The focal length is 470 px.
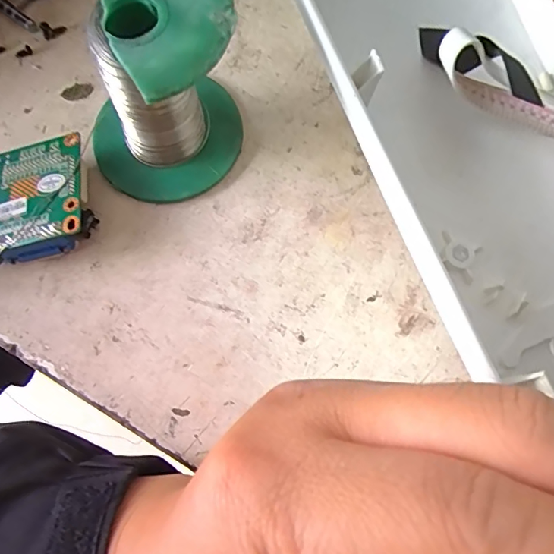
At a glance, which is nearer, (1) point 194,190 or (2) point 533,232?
(2) point 533,232

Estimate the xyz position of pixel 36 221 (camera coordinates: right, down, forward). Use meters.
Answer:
(-0.100, -0.023, 0.190)

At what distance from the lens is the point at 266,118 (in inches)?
9.02

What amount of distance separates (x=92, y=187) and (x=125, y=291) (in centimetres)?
5.0

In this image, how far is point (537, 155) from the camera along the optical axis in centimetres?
20.0

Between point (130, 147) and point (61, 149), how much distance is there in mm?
30

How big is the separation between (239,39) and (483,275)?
16.4 cm

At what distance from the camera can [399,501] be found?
0.073 metres

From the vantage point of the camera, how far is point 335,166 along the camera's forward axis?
22.2 cm

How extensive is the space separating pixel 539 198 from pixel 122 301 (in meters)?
0.173

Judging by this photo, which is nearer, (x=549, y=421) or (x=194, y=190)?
(x=549, y=421)

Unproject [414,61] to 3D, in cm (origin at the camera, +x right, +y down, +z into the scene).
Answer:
(5.4, -8.5, 19.8)

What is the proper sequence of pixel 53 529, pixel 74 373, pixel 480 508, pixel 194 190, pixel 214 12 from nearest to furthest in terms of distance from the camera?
pixel 480 508 → pixel 53 529 → pixel 214 12 → pixel 74 373 → pixel 194 190

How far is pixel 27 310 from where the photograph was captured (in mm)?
195

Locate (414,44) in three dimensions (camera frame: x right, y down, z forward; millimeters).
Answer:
(54, -92, 199)

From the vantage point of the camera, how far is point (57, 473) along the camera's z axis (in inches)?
6.10

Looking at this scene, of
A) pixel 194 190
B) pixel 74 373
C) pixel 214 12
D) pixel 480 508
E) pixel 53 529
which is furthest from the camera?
pixel 194 190

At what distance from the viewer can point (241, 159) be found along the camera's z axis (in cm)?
22.2

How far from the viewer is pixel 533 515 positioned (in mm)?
71

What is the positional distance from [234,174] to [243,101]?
0.124ft

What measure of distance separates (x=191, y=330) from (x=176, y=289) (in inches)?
0.75

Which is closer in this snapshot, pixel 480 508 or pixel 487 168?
pixel 480 508

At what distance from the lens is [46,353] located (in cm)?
18.9
